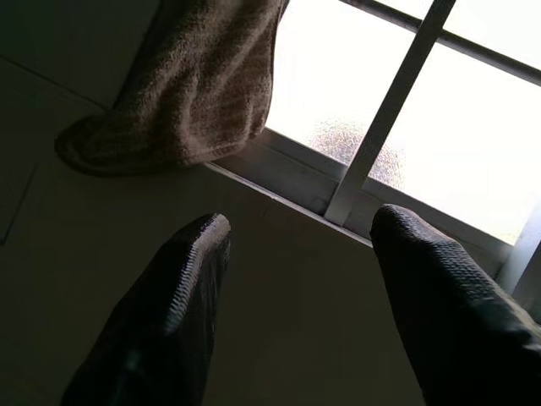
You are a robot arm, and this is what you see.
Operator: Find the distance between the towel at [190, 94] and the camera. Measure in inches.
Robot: 10.8
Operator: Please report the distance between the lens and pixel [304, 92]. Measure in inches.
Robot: 14.1
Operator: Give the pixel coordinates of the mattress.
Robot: mattress not visible
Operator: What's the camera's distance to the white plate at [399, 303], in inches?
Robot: not found
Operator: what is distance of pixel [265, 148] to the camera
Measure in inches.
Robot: 14.0
